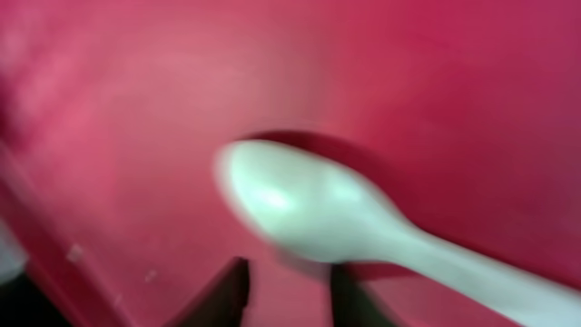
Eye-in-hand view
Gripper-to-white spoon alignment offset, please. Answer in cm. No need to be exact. 1 right / 3 up
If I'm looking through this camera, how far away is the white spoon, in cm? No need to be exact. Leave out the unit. 8
